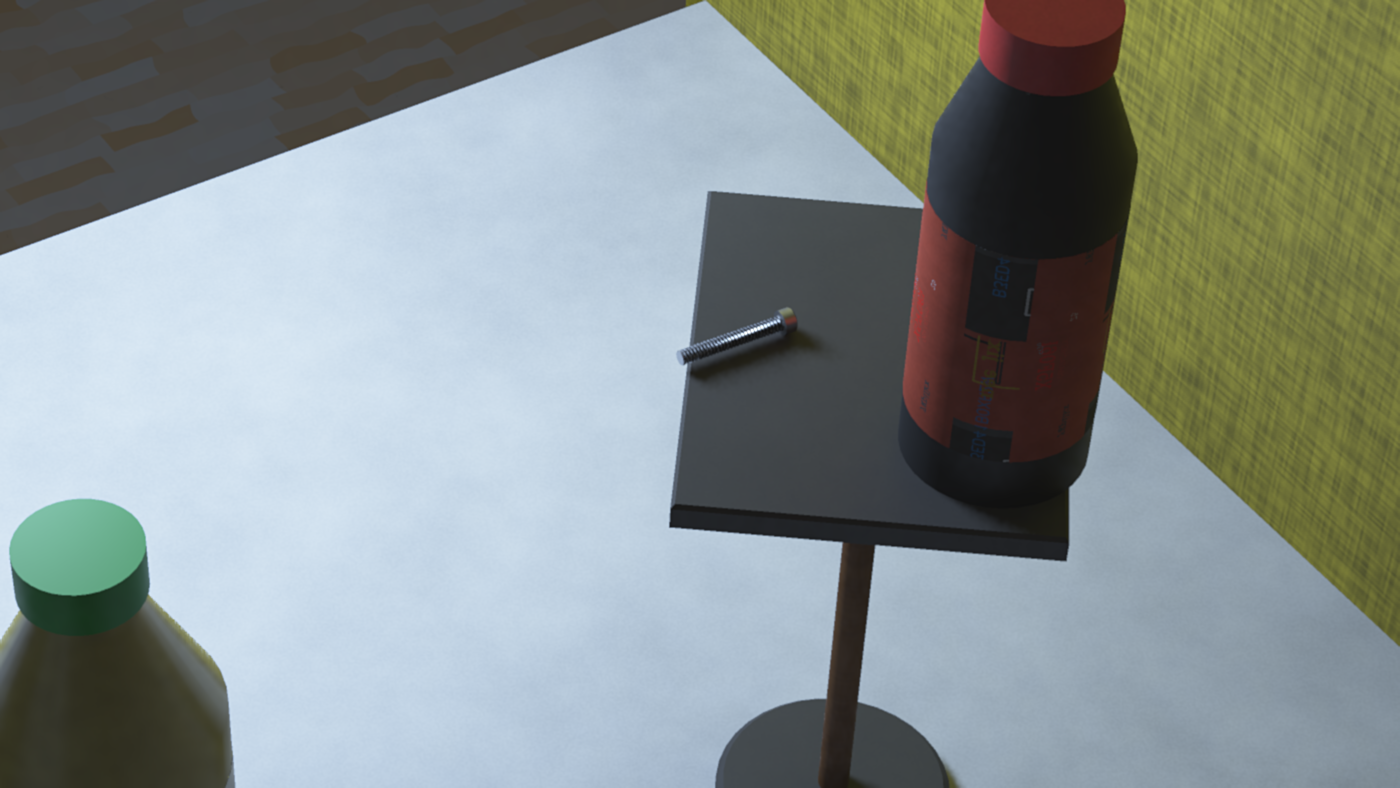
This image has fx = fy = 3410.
- Which is further into the scene, the bolt @ column 740, row 336 or the surface at column 1207, row 601?
- The surface at column 1207, row 601
- The bottle @ column 1019, row 257 vs the surface at column 140, row 277: is the first one farther from the camera? Answer yes or no.
- No
- The surface at column 919, row 777 nearer to the lens than the surface at column 125, row 763? Answer yes or no.
- No
